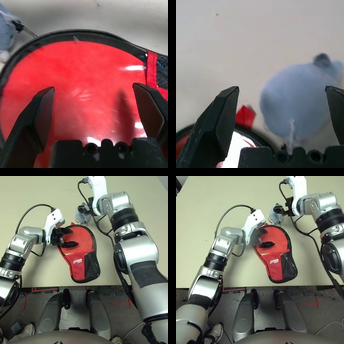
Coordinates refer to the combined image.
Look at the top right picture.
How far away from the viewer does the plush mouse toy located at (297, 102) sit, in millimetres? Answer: 187mm
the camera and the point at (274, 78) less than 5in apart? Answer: nope
